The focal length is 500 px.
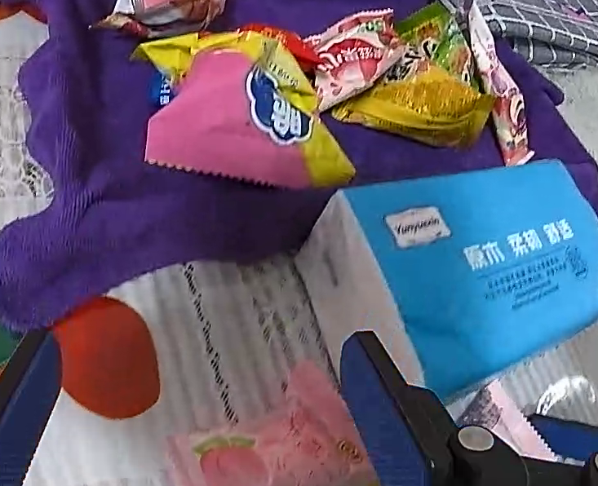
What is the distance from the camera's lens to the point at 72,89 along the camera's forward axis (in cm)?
20.3

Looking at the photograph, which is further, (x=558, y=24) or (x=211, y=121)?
(x=558, y=24)

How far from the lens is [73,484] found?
0.153m

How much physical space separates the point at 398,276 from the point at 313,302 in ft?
0.184

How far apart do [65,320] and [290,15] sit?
26.0 cm

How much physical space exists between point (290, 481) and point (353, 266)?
82 millimetres

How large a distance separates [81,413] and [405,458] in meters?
0.133

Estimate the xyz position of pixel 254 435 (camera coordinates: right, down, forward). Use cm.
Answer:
(-1.3, 6.8, 16.8)

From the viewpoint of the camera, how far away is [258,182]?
196 millimetres

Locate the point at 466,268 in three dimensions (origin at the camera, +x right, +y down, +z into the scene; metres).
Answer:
(0.064, 0.010, 0.185)

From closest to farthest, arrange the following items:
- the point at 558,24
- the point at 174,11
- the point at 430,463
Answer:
the point at 430,463 < the point at 174,11 < the point at 558,24

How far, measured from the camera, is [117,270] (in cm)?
18.7

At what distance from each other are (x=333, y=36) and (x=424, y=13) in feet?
0.198

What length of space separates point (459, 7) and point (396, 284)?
10.75 inches

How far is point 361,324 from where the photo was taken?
0.188m

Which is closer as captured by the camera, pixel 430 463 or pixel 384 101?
pixel 430 463

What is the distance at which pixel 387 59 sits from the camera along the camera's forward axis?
27.1cm

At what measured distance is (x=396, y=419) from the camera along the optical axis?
0.293 ft

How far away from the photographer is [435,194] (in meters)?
0.201

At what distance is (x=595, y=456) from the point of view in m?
0.076

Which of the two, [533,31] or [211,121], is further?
[533,31]

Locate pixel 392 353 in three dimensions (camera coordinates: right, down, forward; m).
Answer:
(0.034, 0.039, 0.174)

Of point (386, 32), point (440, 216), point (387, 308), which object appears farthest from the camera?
point (386, 32)
